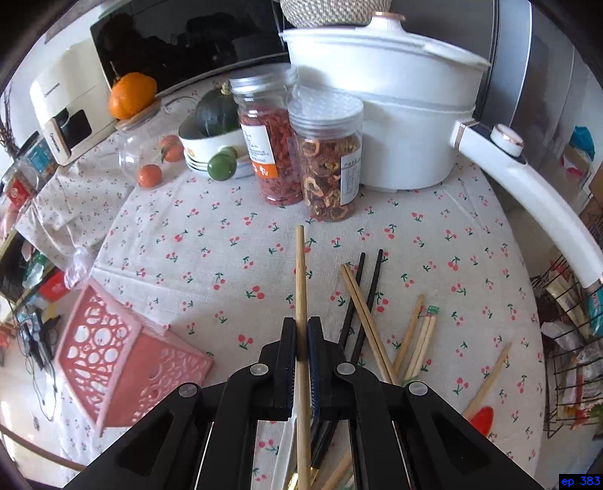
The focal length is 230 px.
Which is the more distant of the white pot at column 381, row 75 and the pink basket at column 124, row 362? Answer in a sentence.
I think the white pot.
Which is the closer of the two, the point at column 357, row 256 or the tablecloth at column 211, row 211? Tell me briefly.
the point at column 357, row 256
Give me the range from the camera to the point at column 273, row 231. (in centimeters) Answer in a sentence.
It's 23.5 centimetres away.
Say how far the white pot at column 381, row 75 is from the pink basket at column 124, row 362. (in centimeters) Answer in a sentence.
It comes to 24.9 centimetres.
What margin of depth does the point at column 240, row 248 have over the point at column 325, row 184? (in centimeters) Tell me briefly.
Estimated 3.6 centimetres.
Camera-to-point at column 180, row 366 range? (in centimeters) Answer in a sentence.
Its depth is about 13.2 centimetres.
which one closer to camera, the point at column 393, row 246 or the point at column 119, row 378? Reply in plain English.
The point at column 119, row 378, by the look of it.
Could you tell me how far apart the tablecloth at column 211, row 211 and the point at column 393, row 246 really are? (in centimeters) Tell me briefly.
Somewhere around 20.8 centimetres.
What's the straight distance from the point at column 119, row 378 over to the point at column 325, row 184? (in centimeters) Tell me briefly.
Roughly 20.3 centimetres in a straight line.
